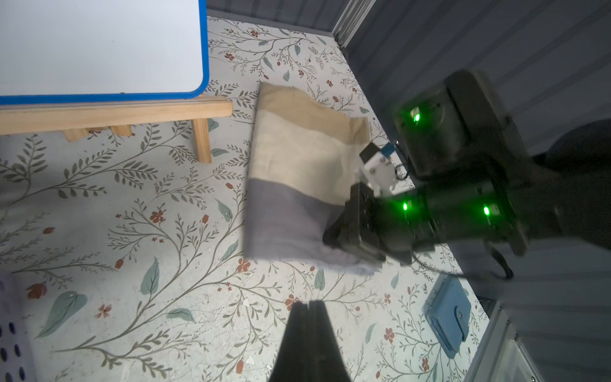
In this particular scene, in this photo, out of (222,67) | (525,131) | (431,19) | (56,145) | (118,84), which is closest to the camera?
(118,84)

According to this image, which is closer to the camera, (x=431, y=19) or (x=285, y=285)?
(x=285, y=285)

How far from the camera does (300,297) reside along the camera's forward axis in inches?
10.67

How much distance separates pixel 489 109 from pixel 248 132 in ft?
0.913

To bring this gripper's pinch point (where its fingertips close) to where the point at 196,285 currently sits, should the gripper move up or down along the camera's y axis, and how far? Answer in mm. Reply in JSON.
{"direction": "down", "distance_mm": 43}

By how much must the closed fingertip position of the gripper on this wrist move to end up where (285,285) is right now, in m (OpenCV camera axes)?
(-0.024, 0.061, 0.172)

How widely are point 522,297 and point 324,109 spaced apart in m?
0.538

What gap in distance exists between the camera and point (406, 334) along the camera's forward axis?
1.069ft

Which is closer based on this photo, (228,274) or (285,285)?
(228,274)

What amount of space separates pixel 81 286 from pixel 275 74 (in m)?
0.379

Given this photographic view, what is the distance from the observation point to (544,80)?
1.112 feet

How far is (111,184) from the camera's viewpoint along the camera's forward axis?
222 mm

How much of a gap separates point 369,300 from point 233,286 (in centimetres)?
20.0

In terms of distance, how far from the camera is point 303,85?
423 mm

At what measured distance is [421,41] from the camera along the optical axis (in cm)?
45.5

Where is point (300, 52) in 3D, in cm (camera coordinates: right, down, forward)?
(-0.9, -27.7, 45.6)

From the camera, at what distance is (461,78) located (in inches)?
6.27

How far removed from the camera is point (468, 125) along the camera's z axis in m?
0.161

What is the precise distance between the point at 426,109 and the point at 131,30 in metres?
0.230

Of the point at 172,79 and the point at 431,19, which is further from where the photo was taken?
the point at 431,19

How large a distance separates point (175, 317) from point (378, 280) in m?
0.275

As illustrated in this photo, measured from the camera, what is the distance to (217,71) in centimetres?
33.7

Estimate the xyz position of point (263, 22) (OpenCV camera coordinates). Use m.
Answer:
(-0.087, -0.330, 0.448)

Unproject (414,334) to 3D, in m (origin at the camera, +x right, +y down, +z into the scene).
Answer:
(0.172, 0.210, 0.333)

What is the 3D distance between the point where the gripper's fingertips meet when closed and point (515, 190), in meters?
0.166

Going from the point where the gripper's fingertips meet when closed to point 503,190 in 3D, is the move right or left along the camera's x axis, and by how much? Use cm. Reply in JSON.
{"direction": "right", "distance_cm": 14.5}

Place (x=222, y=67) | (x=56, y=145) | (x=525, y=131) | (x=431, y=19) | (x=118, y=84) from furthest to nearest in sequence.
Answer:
1. (x=431, y=19)
2. (x=525, y=131)
3. (x=222, y=67)
4. (x=56, y=145)
5. (x=118, y=84)
